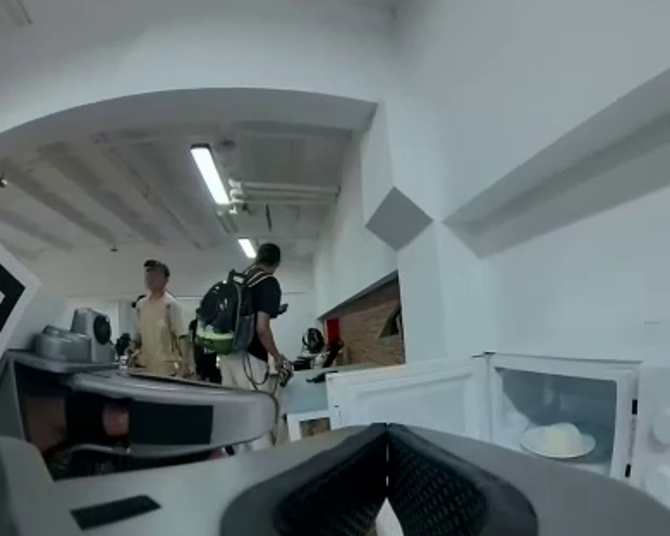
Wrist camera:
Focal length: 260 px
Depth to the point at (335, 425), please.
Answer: 0.44 metres.
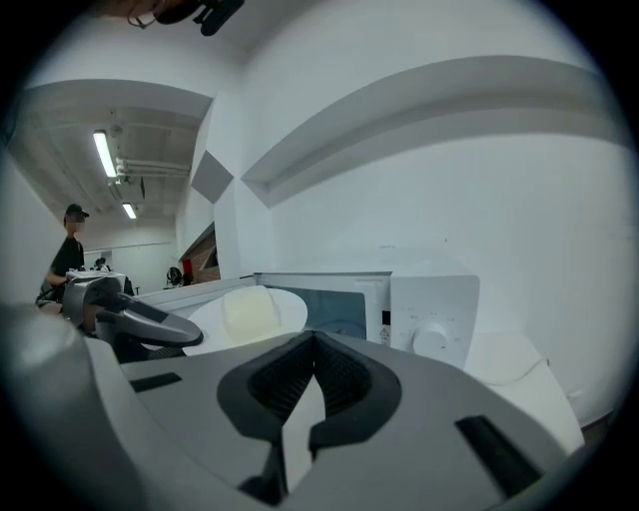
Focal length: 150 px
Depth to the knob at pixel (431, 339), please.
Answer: 0.12 metres.
